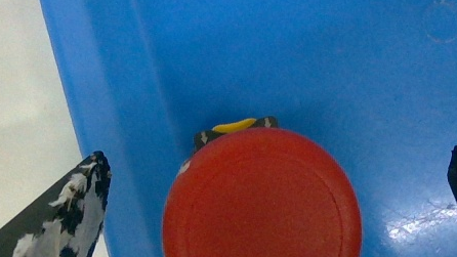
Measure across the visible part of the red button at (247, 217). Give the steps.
Actual size ~ 3.7 cm
Endpoints: (164, 217), (359, 217)
Apparent size = 359 - 164 = 195 px
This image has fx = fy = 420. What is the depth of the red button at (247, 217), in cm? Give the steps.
Distance from the camera = focal length * actual size / apparent size = 420 * 3.7 / 195 = 8.0 cm
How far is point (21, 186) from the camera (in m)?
0.15
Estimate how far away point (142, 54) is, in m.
0.15
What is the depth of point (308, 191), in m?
0.08
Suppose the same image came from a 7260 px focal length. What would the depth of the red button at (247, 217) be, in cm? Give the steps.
Distance from the camera = focal length * actual size / apparent size = 7260 * 3.7 / 195 = 137.8 cm
